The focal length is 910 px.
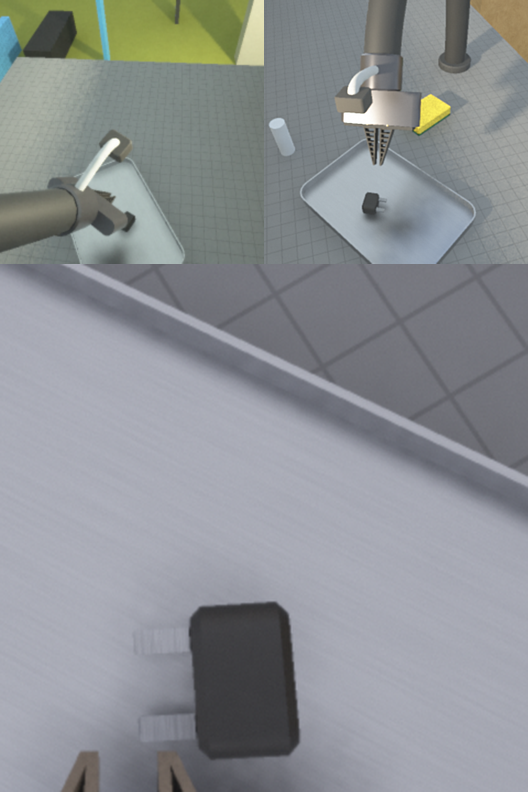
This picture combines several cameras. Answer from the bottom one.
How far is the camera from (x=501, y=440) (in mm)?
268

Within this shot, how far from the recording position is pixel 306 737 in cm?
25.2

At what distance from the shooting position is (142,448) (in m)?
0.259

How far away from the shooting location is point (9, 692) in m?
0.248

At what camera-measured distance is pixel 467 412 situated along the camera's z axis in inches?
10.57

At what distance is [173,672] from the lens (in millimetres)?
252

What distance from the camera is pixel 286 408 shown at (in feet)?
0.861

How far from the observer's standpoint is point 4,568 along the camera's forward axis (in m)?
0.252
